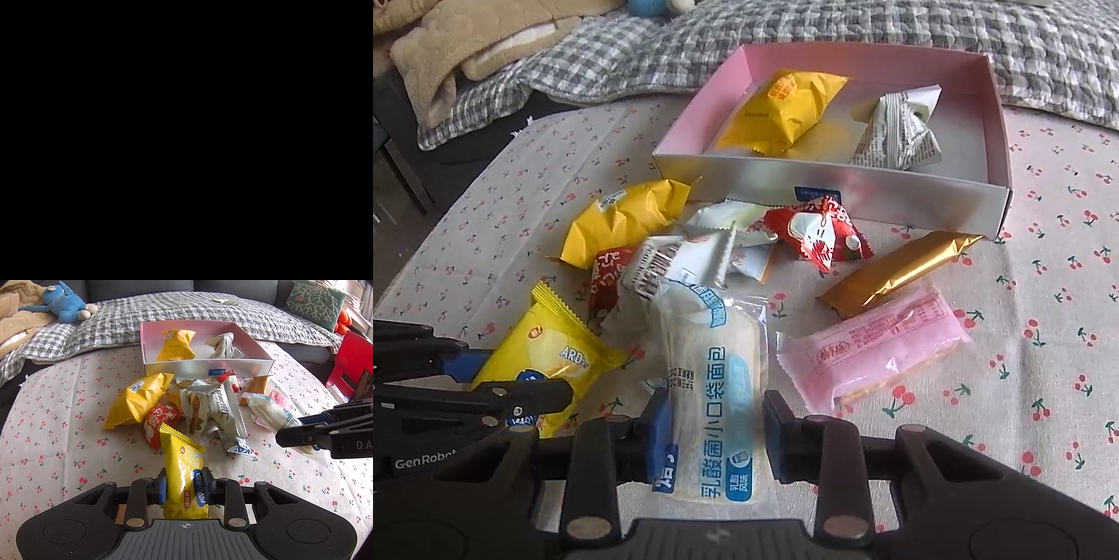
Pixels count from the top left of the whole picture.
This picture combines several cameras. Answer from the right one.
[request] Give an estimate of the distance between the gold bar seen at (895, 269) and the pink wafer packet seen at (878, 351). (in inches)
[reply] 2.2
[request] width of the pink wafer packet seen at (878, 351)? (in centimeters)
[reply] 3.7
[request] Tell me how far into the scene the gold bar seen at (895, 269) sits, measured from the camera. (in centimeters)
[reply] 22.1
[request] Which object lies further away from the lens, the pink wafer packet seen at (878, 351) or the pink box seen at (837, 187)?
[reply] pink box
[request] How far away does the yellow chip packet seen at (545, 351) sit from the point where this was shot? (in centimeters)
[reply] 21.3
